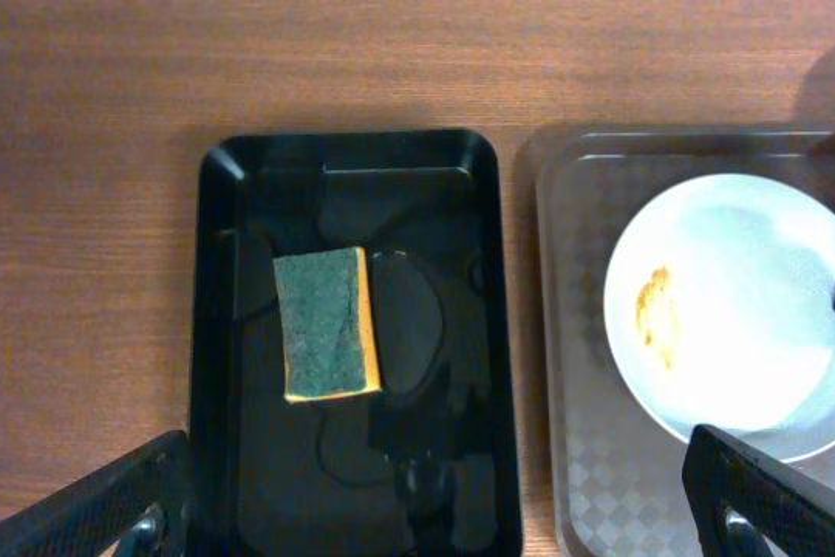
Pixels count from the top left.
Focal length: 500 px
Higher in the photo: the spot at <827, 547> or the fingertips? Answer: the fingertips
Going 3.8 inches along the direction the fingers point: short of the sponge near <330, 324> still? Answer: yes
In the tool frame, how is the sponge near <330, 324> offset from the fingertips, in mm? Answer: 68 millimetres left, then 86 millimetres down, then 192 millimetres forward
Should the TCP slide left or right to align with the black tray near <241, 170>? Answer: left
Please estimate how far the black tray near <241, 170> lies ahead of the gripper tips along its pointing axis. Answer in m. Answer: 0.271 metres
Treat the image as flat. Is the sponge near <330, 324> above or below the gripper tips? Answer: above
